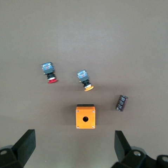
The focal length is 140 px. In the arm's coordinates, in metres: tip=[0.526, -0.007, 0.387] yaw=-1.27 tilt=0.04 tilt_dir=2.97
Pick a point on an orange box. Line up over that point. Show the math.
Orange box: pixel (85, 117)
Going straight down, the gripper lands at: (83, 85)
Error right in the image ≈ 0.008 m
Error up in the image ≈ -0.118 m
Image right, in the arm's axes = (cos(yaw), sin(yaw)) = (cos(-1.27), sin(-1.27)) = (0.296, -0.955)
Image up, in the arm's axes = (-sin(yaw), cos(yaw)) = (0.955, 0.296)
Move = error right × image right + error up × image up = 0.008 × (0.296, -0.955) + (-0.118) × (0.955, 0.296) = (-0.110, -0.043) m
New position = tip + move = (0.526, -0.007) + (-0.110, -0.043) = (0.416, -0.050) m
Distance to move = √((-0.110)² + (-0.043)²) = 0.118 m
Lined up before the move (within 0.02 m)? 0.118 ≥ 0.02, so no
